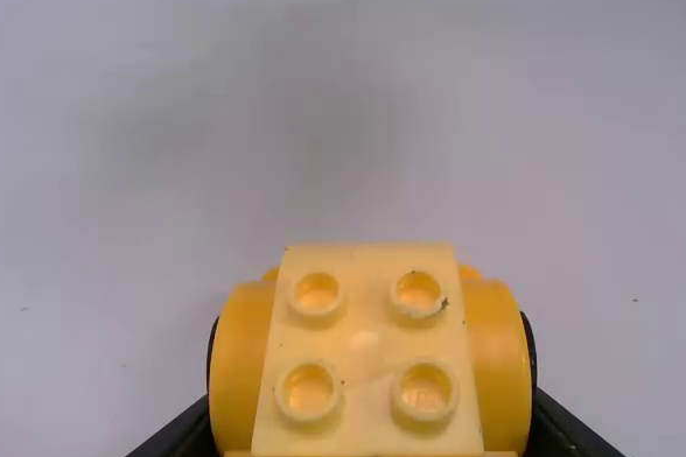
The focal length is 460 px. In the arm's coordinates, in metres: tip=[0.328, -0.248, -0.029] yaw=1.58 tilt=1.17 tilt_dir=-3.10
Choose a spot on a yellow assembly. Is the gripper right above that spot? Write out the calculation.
Yellow assembly: pixel (365, 374)
Spot straight below the gripper: (371, 415)
Gap right in the picture ~ 0.002 m
Gap up in the picture ~ -0.008 m (measured parallel to the ground, though from here the point appears above the landing spot)
Picture right, in the arm's axes = (cos(yaw), sin(yaw)) = (cos(1.58), sin(1.58)) = (-0.009, 1.000)
Picture up, in the arm's axes = (-sin(yaw), cos(yaw)) = (-1.000, -0.009)
Move = gap right * picture right + gap up * picture up = 0.002 * (-0.009, 1.000) + (-0.008) * (-1.000, -0.009) = (0.008, 0.002) m
Goal = tip + move = (0.328, -0.248) + (0.008, 0.002) = (0.336, -0.246) m
Length of the move = sqrt(0.008**2 + 0.002**2) = 0.008 m
Lined up (within 0.02 m)? 0.008 < 0.02, so yes
